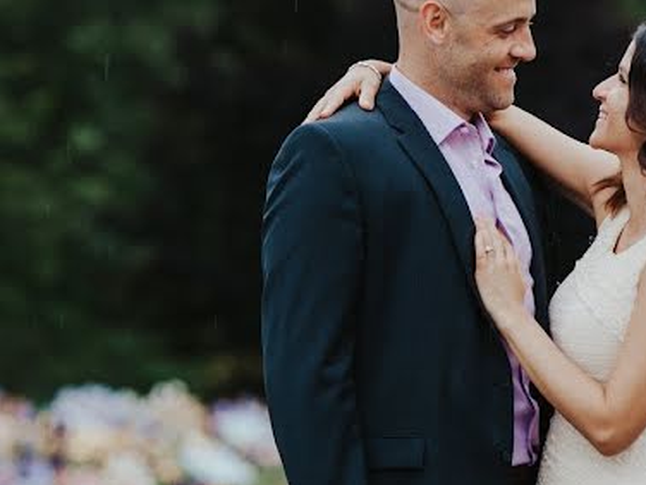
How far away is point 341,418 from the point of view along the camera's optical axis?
6.04 metres

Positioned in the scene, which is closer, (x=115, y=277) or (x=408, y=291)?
(x=408, y=291)

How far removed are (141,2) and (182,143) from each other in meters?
7.81

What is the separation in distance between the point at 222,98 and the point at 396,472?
102ft

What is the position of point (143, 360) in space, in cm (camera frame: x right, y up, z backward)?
(-211, -139, -4419)

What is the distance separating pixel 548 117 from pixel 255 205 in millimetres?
4652

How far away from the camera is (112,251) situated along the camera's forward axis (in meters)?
43.0

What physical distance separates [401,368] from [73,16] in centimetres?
3951

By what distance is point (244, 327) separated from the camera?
3763 cm

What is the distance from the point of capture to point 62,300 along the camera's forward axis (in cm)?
4570

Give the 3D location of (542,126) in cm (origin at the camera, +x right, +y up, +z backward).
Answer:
(43, 23, -729)

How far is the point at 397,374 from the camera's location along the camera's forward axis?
6.18m

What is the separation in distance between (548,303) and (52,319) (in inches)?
1505

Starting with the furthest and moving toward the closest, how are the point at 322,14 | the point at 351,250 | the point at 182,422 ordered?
the point at 322,14 > the point at 182,422 > the point at 351,250

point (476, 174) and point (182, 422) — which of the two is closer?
point (476, 174)

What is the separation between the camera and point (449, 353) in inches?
245

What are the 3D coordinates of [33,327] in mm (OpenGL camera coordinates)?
(-3407, -1002, -44203)

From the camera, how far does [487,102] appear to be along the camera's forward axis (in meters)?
6.44

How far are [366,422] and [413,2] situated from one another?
71cm

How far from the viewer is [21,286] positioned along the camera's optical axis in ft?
144

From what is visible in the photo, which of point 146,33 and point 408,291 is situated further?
point 146,33

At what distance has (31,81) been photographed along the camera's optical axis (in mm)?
46076

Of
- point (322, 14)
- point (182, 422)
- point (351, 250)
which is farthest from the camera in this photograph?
point (322, 14)
